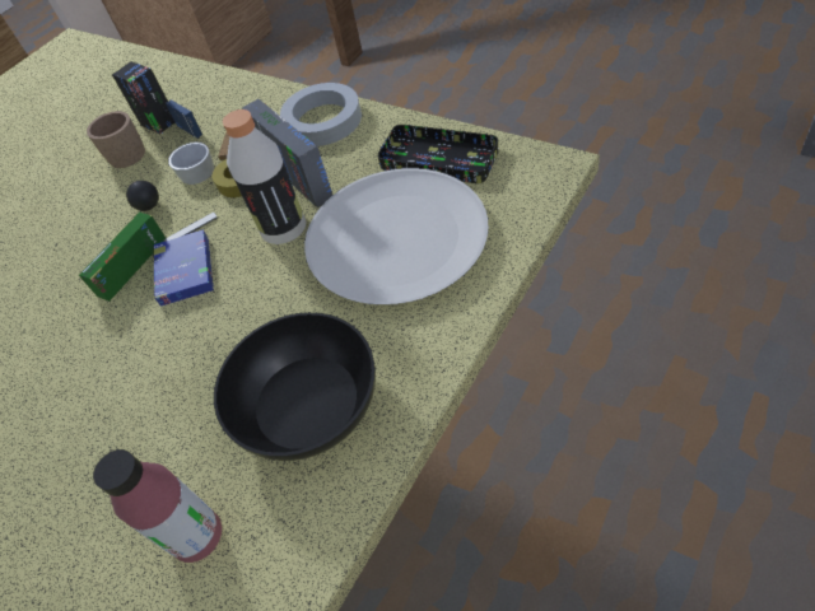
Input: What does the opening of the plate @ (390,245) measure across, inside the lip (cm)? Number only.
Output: 20.4
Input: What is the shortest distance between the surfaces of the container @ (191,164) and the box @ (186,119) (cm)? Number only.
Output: 5.0
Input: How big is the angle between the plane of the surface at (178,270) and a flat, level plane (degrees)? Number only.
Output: 0
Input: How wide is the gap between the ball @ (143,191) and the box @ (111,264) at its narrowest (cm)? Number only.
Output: 3.8
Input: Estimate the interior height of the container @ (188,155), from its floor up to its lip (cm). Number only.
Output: 2.5
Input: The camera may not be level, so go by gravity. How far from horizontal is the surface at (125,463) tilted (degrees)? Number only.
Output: 0
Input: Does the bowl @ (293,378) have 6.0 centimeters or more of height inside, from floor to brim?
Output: no
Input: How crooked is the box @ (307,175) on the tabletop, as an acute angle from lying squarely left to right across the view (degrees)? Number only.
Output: 52
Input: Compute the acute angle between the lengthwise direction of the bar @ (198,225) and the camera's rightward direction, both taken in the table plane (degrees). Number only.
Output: 35
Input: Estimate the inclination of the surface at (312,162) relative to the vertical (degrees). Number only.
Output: 0
